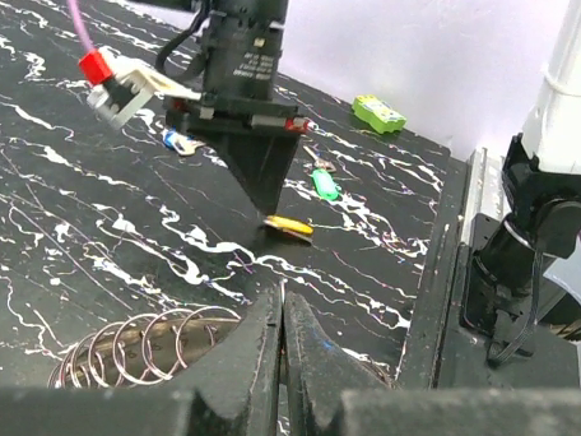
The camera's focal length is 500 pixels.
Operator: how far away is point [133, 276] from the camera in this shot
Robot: 15.0 inches or so.
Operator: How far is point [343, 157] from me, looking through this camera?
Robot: It's about 24.3 inches away.
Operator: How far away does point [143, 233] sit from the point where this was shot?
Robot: Looks like 16.5 inches.
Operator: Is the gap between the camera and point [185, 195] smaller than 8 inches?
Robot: No
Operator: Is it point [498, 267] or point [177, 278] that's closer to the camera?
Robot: Should be point [177, 278].
